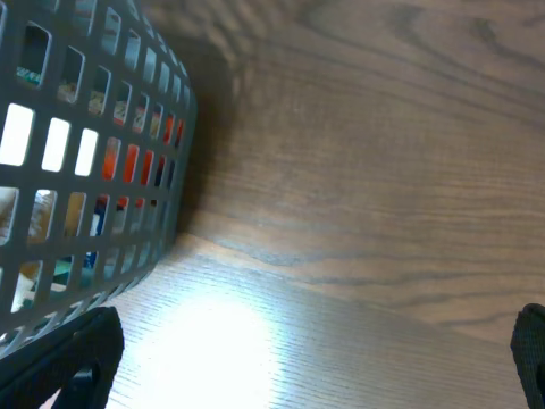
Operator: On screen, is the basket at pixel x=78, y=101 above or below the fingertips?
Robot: Above
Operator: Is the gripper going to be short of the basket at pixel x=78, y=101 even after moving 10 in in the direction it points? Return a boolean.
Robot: False
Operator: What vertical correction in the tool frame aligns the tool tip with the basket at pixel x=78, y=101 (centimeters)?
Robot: up by 4.0
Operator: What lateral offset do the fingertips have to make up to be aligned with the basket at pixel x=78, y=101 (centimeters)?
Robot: left by 12.5
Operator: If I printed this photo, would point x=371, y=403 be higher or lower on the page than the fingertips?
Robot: Lower
